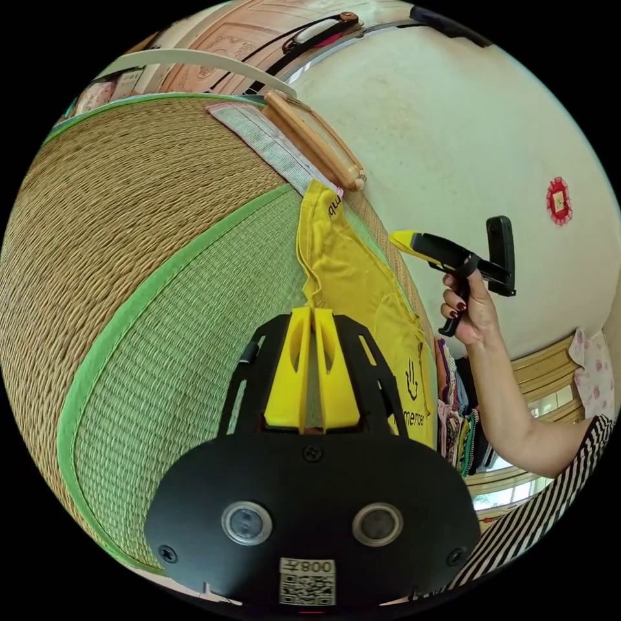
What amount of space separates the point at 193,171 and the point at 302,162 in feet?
0.78

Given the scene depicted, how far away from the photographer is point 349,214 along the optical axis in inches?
15.57

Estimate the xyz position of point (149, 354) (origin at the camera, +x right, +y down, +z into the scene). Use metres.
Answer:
(-0.090, 0.021, 0.076)

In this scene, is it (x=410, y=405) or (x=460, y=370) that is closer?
(x=410, y=405)

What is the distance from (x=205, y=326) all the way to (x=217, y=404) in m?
0.05

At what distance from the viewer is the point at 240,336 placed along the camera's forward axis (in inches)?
4.94

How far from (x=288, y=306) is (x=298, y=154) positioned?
328 millimetres

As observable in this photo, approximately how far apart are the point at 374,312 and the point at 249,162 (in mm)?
310

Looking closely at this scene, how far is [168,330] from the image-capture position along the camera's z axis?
3.46 inches

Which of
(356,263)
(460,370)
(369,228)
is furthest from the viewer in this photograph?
(460,370)

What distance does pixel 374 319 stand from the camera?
30.8cm

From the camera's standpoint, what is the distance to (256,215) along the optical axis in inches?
6.67

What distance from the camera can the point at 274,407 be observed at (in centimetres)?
6.5

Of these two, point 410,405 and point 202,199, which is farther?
point 410,405

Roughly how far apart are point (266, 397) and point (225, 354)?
2.34 inches

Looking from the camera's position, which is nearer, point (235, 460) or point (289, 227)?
point (235, 460)

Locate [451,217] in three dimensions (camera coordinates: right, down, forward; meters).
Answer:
(0.554, -0.390, 0.538)

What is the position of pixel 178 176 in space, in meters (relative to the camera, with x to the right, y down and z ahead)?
(-0.122, -0.127, 0.109)

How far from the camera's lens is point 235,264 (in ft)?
0.45

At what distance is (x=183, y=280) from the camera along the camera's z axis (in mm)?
102

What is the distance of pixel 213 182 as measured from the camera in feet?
0.46

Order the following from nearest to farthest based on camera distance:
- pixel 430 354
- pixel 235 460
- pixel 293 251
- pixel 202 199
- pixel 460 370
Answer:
pixel 235 460 → pixel 202 199 → pixel 293 251 → pixel 430 354 → pixel 460 370

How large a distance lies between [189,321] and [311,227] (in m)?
0.20
